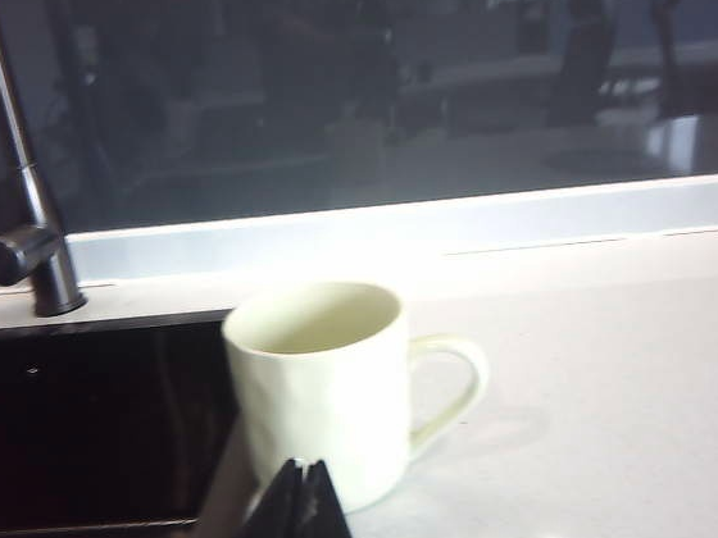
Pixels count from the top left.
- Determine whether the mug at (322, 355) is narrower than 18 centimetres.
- Yes
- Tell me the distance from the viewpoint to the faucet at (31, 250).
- 0.516 metres
